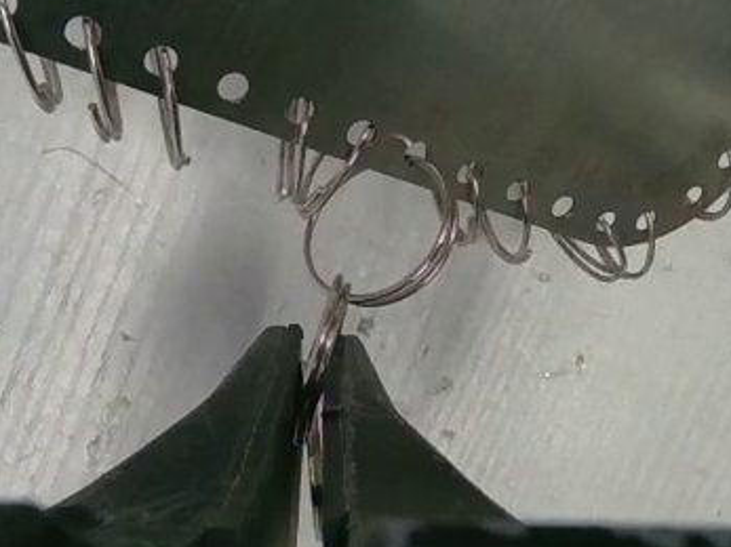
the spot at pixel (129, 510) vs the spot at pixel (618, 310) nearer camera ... spot at pixel (129, 510)
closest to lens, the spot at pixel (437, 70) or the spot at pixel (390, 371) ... spot at pixel (437, 70)
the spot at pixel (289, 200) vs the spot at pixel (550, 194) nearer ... spot at pixel (550, 194)
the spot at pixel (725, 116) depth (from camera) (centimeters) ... 14.5
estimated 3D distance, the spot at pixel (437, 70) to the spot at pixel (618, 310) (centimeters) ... 10.1
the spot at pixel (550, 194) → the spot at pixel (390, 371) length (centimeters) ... 7.2
